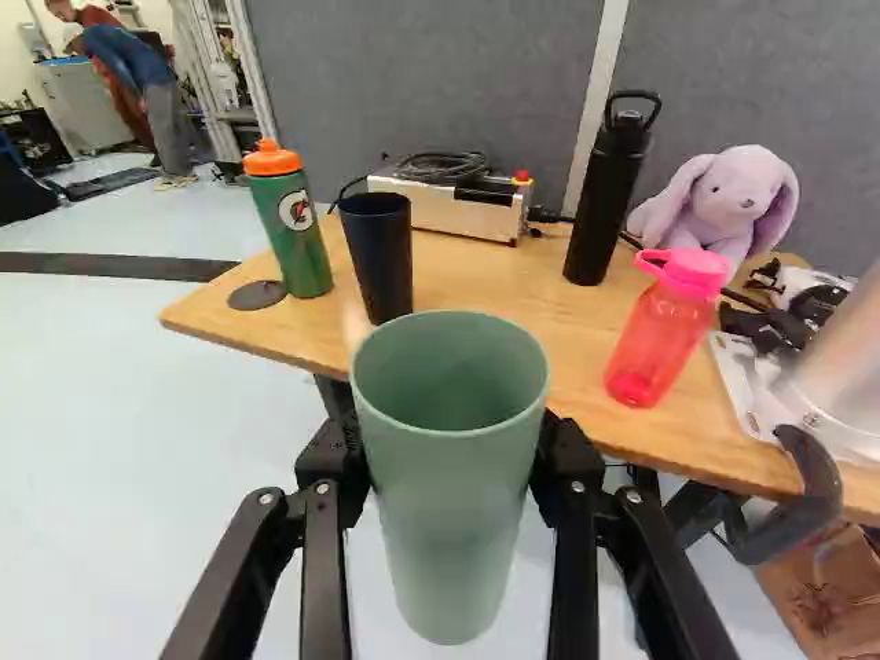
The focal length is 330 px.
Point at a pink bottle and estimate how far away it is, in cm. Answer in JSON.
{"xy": [663, 337], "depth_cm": 30.5}
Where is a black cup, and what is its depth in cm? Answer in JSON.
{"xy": [378, 253], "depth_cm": 38.4}
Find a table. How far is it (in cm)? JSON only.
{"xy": [564, 363], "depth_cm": 41.4}
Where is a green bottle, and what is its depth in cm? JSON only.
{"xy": [292, 227], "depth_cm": 43.7}
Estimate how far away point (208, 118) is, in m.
2.697
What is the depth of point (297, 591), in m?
0.730
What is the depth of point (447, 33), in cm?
64.8
